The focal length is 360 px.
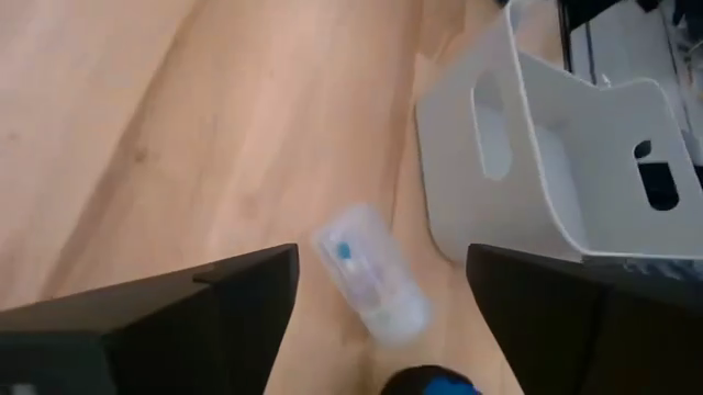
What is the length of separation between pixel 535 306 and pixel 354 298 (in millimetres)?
91

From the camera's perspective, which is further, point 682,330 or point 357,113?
point 357,113

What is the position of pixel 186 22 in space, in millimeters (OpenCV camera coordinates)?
(-87, -92, 182)

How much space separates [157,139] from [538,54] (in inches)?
15.52

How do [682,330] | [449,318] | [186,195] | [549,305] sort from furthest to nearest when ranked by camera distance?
[449,318], [186,195], [549,305], [682,330]

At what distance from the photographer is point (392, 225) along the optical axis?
20.9 centimetres

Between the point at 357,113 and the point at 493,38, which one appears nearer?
the point at 493,38

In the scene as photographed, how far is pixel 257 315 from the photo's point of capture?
76 millimetres

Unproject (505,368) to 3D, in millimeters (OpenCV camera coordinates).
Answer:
(93, 103, 217)

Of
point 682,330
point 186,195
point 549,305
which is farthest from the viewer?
point 186,195

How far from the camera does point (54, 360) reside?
1.52 inches

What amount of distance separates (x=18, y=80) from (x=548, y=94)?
313mm

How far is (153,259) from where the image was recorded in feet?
0.46

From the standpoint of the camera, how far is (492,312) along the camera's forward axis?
9.4cm

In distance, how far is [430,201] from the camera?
0.692ft

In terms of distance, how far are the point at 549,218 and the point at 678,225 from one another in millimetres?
188

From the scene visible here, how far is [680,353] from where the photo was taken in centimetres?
5.0

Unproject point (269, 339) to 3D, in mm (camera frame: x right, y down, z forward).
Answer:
(-20, 33, 84)

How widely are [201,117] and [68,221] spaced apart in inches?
2.75

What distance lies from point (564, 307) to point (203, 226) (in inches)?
5.40

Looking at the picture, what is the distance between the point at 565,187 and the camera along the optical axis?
1.050ft

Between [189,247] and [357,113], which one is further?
[357,113]

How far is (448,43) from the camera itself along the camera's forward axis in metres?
0.31
